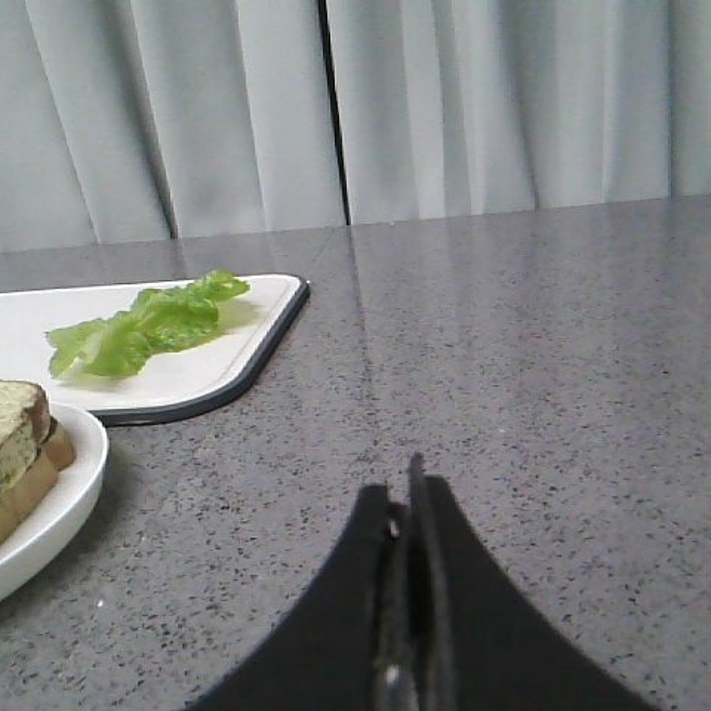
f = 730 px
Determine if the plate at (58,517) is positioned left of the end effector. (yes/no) yes
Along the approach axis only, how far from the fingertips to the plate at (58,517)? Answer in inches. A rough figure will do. 5 inches
